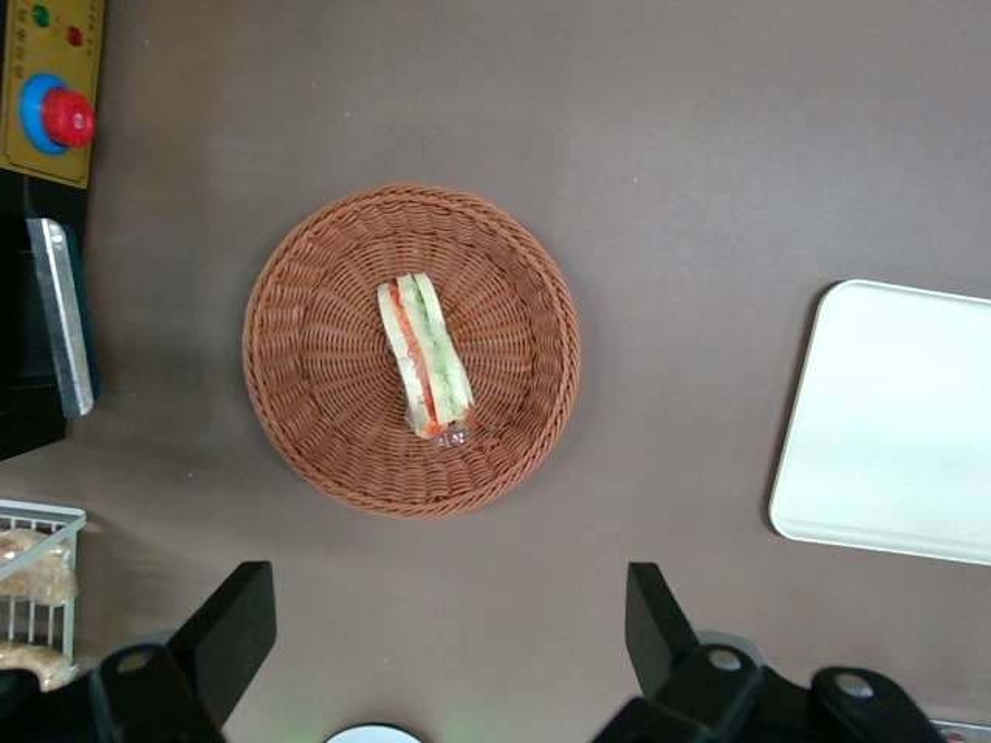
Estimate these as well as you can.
**Question:** Using the camera's axis convention (x right, y down, z forward), give the vector in cm that goes from the gripper's fingertips to the sandwich.
**Answer:** (-4.6, -6.0, 34.5)

